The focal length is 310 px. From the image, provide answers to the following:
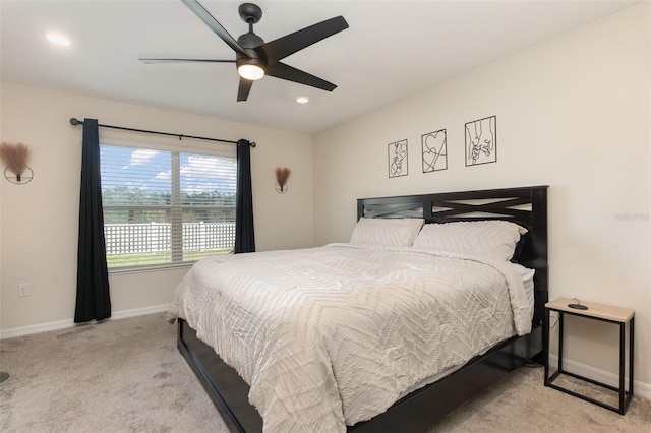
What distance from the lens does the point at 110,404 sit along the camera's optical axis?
179 cm

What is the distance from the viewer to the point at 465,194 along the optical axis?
8.74 feet

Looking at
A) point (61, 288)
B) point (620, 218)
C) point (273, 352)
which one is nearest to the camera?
point (273, 352)

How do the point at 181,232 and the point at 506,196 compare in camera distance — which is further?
the point at 181,232

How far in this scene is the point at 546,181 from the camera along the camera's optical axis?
224 cm

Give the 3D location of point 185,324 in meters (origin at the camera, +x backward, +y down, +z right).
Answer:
(-2.35, 0.83, -1.08)

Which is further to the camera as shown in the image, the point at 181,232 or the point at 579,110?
the point at 181,232

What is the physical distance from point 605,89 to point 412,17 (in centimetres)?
133

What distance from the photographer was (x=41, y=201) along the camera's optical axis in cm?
297

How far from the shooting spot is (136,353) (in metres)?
2.45

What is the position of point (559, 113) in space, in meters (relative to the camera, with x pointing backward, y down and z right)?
(-2.18, -0.73, 1.67)

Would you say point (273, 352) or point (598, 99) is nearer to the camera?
point (273, 352)

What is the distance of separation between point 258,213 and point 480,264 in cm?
301

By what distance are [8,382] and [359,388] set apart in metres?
2.41

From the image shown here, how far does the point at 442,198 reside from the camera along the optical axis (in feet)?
9.28

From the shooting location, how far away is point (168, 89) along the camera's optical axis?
305 centimetres

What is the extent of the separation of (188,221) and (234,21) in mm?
2479

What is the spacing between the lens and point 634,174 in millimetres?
1866

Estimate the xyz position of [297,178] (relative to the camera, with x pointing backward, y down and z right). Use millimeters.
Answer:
(-4629, -577, -423)

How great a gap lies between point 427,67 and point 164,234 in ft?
10.9

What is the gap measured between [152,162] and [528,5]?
370 cm

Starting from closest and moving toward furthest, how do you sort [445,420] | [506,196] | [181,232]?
1. [445,420]
2. [506,196]
3. [181,232]

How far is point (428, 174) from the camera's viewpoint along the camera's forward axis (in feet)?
10.1
